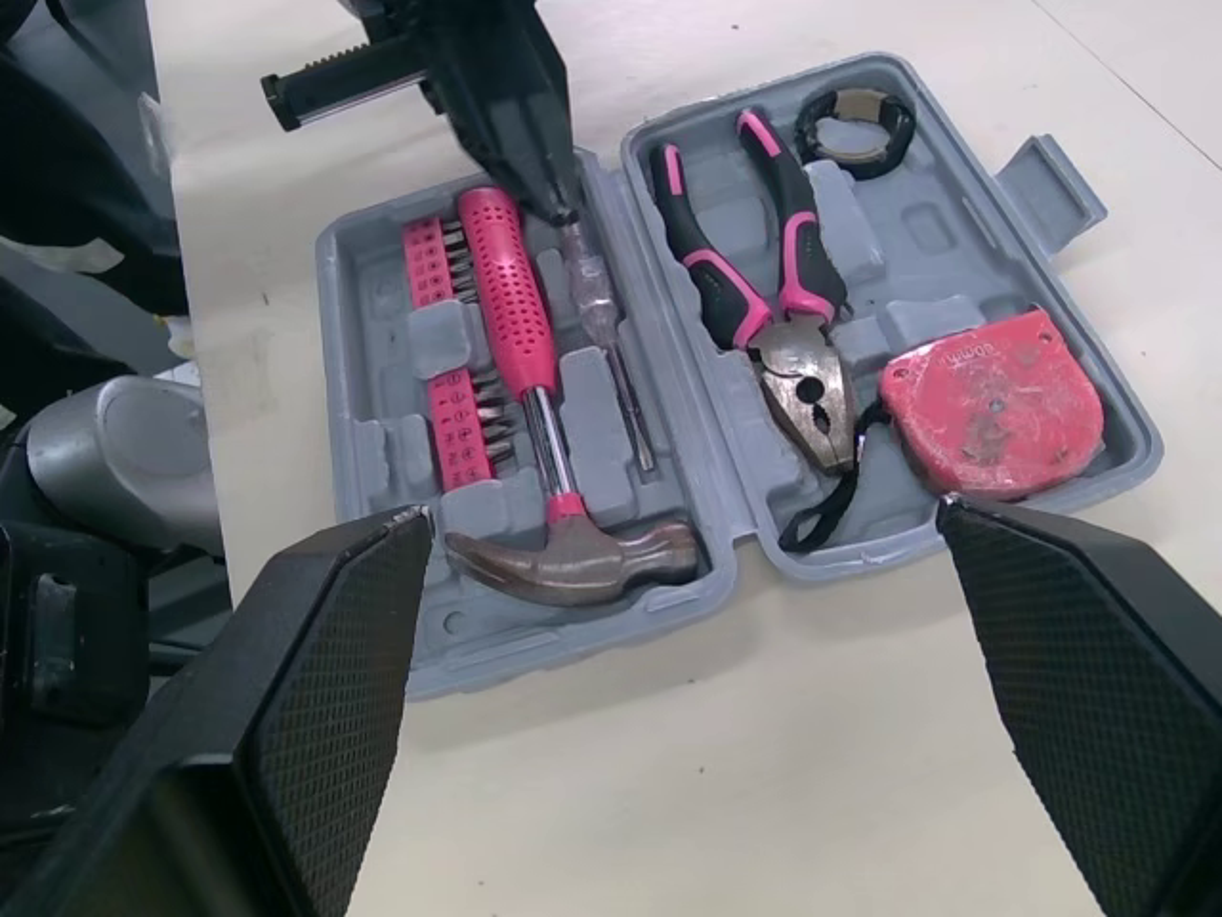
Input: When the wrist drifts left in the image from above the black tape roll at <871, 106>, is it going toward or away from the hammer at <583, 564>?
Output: Toward.
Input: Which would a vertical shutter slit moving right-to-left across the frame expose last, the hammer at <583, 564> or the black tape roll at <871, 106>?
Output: The hammer.
